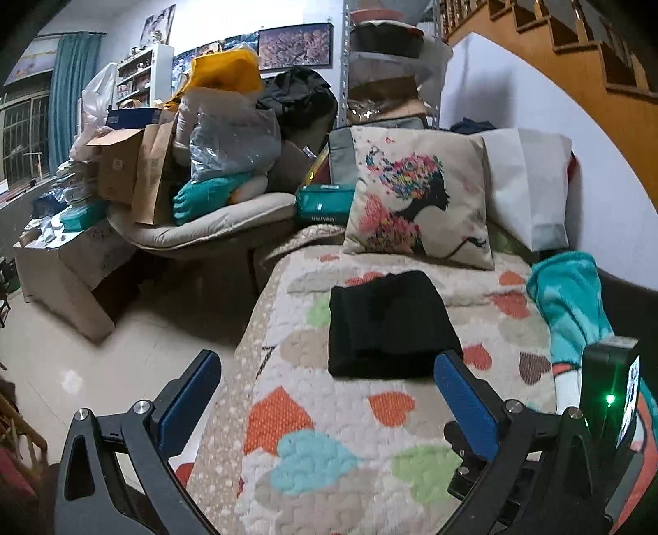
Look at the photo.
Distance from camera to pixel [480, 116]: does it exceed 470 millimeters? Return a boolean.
true
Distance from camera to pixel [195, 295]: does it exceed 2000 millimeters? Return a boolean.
false
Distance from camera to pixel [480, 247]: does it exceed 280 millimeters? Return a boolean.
true
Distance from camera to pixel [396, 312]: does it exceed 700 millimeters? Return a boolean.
false
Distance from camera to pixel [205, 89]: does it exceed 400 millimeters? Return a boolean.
true
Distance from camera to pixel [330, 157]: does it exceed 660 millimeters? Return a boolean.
true
